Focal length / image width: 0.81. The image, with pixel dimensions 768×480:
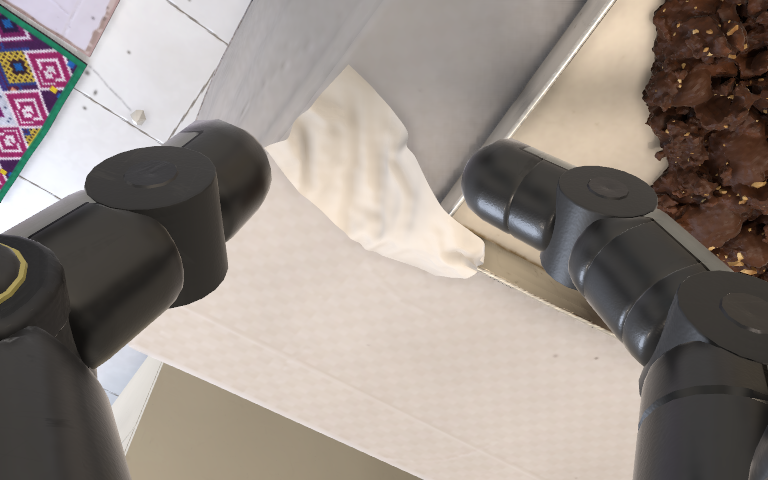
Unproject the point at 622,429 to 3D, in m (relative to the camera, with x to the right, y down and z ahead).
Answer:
(0.194, 0.154, 0.507)

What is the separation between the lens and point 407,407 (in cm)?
49.6

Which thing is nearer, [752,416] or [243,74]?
[752,416]

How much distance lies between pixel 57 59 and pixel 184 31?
9.35 inches

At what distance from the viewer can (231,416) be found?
3.659 feet

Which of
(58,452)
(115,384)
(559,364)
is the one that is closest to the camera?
(58,452)

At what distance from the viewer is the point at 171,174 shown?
0.417 ft

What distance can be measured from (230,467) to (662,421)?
3.481 feet

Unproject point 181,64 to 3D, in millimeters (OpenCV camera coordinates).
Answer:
(-360, -312, 1110)

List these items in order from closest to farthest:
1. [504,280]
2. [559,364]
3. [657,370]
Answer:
1. [657,370]
2. [504,280]
3. [559,364]

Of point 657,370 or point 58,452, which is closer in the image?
point 58,452

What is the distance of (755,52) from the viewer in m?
0.30

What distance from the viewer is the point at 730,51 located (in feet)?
0.92

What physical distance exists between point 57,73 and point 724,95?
3.716 ft

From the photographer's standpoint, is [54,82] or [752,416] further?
[54,82]

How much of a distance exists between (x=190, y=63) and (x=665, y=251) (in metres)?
1.11

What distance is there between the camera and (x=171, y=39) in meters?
1.08

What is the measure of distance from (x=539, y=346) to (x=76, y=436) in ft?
1.33

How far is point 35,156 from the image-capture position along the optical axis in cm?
122.6

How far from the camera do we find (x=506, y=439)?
0.52 metres

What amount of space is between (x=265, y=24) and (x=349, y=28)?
10.5cm

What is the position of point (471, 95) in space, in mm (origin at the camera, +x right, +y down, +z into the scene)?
(48, -79, 340)

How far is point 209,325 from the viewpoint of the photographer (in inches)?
17.60
